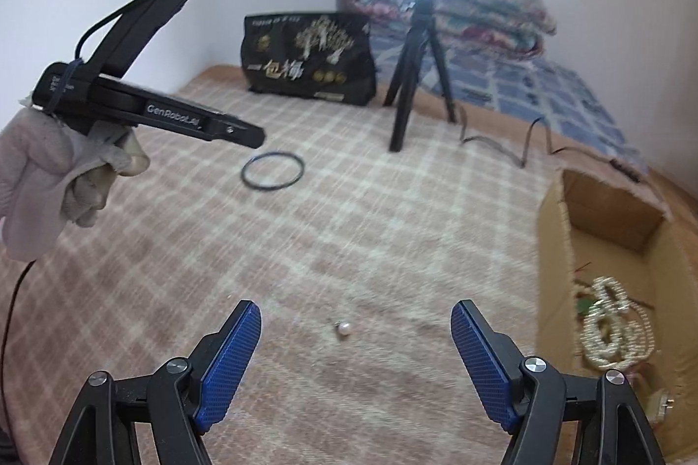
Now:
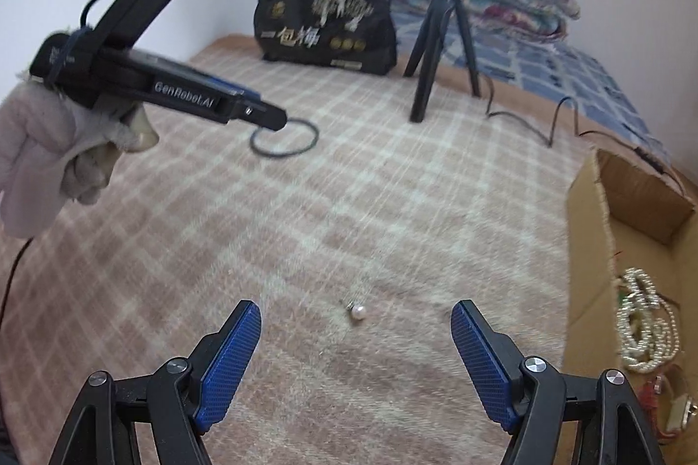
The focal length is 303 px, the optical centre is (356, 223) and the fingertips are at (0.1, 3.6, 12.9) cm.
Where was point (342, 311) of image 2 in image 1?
[330, 328]
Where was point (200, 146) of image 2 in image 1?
[195, 179]
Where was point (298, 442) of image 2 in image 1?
[296, 443]
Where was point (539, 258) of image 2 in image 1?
[509, 274]
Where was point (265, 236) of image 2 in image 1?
[259, 264]
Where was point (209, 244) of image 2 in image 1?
[209, 271]
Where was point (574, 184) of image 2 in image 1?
[544, 202]
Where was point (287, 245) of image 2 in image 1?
[279, 271]
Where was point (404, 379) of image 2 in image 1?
[386, 385]
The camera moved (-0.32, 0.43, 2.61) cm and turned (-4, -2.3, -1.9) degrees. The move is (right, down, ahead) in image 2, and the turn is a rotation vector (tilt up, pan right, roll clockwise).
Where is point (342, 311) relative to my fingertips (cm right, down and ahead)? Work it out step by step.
Same point in image 1: (330, 328)
Lens distortion: small
Corrected for the turn = (330, 328) rotated by (4, 2.3, 1.9) degrees = (340, 304)
Parallax in y = 304 - 311 = -7 px, too small to triangulate
Depth ≈ 17.5 cm
Right of the camera ≈ -0.8 cm
Down from the camera ≈ 5.3 cm
Offset = (right, down, depth) - fingertips = (-0.8, 5.3, 17.5) - (0.1, 3.6, 12.9) = (-0.9, 1.7, 4.6) cm
If I closed now, would that point be between the fingertips? no
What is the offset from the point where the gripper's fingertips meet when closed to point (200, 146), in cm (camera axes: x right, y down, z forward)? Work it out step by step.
Same point in image 1: (195, 179)
Lens distortion: noticeable, but triangulation still works here
Corrected for the turn = (195, 179) rotated by (4, 2.3, 1.9) degrees = (210, 153)
Parallax in x = 210 - 200 = 10 px
Pixels from centre = 210 - 356 = -146 px
Depth = (focal length × move right - pixels from centre × move ahead) / parallax = (303 × (-0.32) - (-146) × 2.61) / 10 = (-96.96 - (-381.06)) / 10 = 284.1 / 10 = 28.4 cm
Right of the camera ≈ -16.5 cm
Down from the camera ≈ -8.1 cm
Offset = (right, down, depth) - fingertips = (-16.5, -8.1, 28.4) - (0.1, 3.6, 12.9) = (-16.6, -11.7, 15.5) cm
If I closed now, would that point be between the fingertips? no
